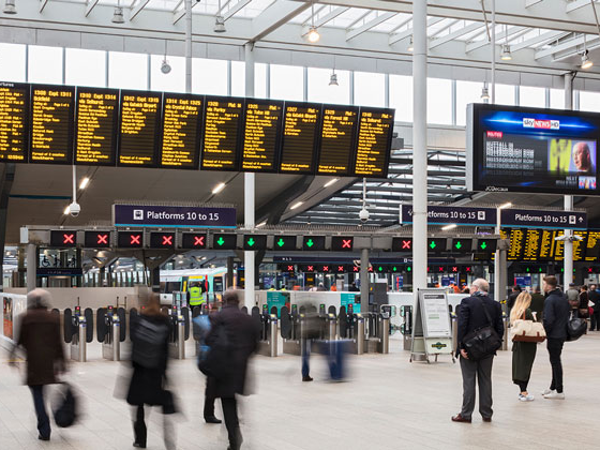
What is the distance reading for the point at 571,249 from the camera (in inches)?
1190

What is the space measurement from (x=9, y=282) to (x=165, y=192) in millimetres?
11167

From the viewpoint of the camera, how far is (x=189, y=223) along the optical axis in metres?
20.4

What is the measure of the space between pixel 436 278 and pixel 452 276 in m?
1.61

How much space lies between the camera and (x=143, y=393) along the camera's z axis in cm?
757

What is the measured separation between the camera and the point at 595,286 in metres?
29.5

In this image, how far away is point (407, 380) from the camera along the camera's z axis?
13961 mm

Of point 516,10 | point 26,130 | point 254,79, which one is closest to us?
point 26,130

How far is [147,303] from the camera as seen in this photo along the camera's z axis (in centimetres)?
769

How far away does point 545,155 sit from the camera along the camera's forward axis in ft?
52.5

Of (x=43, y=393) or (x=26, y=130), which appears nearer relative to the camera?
(x=43, y=393)

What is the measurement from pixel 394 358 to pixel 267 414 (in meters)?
8.19

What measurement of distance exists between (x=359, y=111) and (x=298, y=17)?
8.02 m

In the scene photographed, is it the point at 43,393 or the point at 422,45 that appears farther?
the point at 422,45

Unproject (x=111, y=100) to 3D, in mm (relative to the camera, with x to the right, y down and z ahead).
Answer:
(-3629, -2410, 17058)

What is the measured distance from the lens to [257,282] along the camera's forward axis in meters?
46.2

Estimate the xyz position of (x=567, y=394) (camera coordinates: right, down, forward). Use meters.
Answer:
(3.63, 2.31, 12.19)

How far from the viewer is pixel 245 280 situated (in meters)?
26.0

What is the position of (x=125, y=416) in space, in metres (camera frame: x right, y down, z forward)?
(-1.99, 2.18, 10.10)

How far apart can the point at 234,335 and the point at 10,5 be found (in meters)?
14.4

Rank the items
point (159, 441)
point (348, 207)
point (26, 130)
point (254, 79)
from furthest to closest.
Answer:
1. point (348, 207)
2. point (254, 79)
3. point (26, 130)
4. point (159, 441)

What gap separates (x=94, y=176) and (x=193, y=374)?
54.1ft

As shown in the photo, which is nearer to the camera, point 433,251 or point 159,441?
point 159,441
